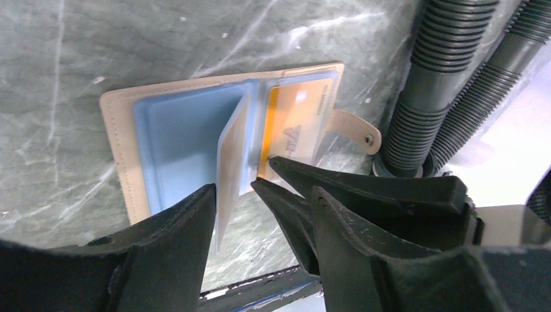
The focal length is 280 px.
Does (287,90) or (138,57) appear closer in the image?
(138,57)

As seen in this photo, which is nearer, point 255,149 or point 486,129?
point 255,149

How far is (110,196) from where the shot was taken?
0.160 metres

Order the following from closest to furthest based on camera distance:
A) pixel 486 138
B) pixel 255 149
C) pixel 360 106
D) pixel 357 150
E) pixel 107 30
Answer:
pixel 107 30, pixel 255 149, pixel 360 106, pixel 357 150, pixel 486 138

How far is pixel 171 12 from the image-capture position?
0.122 meters

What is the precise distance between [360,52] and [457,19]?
0.071 metres

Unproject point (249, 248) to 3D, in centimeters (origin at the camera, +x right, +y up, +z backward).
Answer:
(-2.7, -9.8, -30.4)

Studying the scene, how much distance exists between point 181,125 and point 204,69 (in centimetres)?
3.4

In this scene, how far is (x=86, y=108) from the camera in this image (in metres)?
0.125

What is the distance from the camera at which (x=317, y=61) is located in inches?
7.59

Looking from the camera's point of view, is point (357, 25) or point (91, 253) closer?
point (91, 253)

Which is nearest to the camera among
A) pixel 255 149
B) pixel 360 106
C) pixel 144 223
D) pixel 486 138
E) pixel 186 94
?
pixel 144 223

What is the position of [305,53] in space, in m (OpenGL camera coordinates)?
(0.020, 0.068, -0.182)

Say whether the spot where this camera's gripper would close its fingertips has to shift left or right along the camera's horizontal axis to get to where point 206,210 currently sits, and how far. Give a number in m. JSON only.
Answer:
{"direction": "left", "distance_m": 0.025}

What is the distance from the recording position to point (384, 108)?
0.292m

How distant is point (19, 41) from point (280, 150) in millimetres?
158

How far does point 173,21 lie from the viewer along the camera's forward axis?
0.409ft

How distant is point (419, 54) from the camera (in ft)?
0.757

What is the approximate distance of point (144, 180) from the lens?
0.545ft

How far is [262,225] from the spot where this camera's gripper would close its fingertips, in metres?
0.151

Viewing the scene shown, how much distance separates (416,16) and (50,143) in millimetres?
265

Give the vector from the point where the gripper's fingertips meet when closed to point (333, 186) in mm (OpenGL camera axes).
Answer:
(45, -2, -36)

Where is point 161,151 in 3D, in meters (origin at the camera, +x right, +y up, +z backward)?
(-0.066, 0.003, -0.162)

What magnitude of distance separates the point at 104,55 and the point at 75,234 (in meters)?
0.109

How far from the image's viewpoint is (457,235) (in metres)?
0.143

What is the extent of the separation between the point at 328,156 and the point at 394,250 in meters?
0.219

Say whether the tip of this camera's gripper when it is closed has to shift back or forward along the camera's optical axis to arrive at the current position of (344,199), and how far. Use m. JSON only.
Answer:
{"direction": "forward", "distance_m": 0.038}
